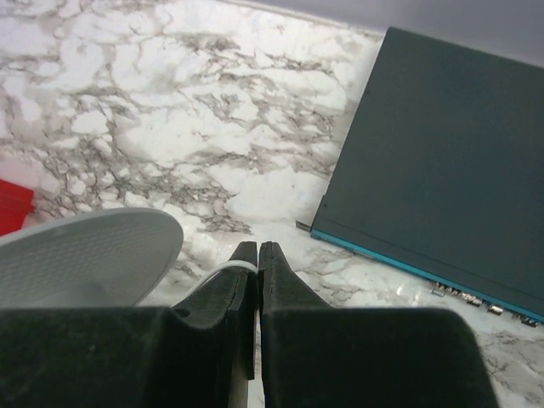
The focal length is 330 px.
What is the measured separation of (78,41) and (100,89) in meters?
0.10

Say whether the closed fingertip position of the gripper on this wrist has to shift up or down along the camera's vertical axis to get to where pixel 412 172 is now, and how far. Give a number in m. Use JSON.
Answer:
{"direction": "up", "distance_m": 0.059}

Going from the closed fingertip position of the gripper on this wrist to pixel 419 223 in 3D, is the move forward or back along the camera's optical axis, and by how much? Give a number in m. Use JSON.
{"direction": "forward", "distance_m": 0.224}

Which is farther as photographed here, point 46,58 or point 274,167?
point 46,58

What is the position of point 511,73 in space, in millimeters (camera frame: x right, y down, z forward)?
(290, -162, 403)

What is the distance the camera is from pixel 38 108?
1.645 ft

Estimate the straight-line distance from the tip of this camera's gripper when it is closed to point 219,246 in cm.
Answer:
29.1

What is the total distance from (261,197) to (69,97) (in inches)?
13.29

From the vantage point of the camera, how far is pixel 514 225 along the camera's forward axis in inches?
14.29

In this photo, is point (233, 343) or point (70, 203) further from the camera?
point (70, 203)

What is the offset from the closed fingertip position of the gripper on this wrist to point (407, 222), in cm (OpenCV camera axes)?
(15.6, -0.1, 22.5)

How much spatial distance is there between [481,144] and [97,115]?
51.8 cm

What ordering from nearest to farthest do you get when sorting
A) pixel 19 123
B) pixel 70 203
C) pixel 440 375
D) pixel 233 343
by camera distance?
pixel 440 375 < pixel 233 343 < pixel 70 203 < pixel 19 123

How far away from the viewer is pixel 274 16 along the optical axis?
50.2 centimetres

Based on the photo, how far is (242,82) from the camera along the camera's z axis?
1.580 feet

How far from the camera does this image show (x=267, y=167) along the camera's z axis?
17.69 inches

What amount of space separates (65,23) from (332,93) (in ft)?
1.47

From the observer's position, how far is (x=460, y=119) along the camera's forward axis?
39.5 centimetres

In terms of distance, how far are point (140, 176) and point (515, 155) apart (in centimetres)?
47.1

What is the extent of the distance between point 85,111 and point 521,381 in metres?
0.66

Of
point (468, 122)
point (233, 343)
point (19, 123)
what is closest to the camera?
point (233, 343)

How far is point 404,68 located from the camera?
416 millimetres

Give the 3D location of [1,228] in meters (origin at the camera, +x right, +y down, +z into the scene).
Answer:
(-0.353, 0.029, 0.426)

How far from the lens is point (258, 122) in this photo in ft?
1.52

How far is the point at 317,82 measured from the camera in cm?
47.1

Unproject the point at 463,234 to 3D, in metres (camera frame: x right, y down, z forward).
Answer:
(0.209, 0.031, 0.366)

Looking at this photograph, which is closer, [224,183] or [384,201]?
[384,201]
